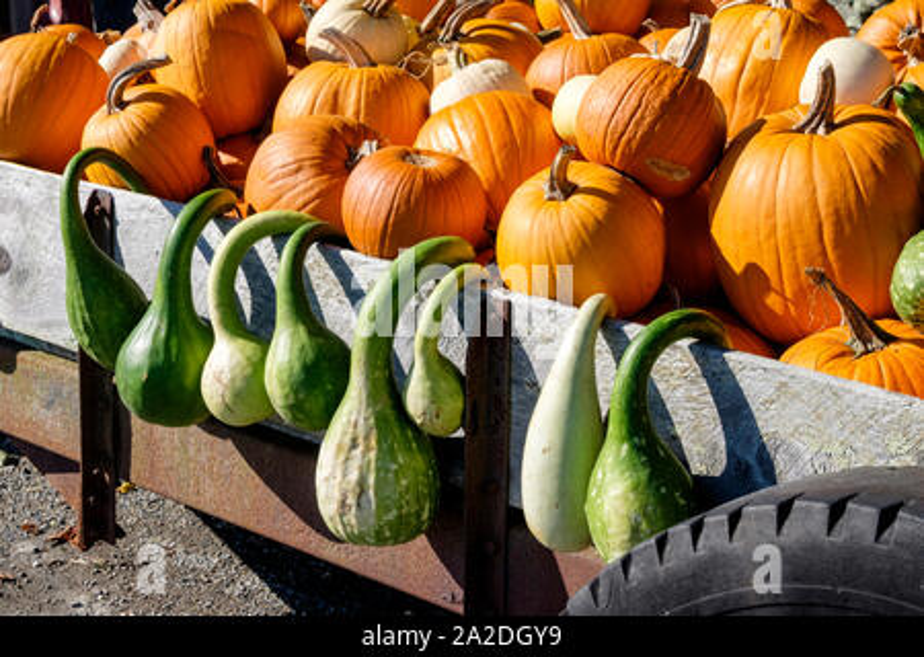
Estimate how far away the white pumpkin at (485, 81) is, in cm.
312.3
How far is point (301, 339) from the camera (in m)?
2.244
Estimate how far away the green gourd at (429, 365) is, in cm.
210.9
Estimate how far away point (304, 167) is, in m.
2.775
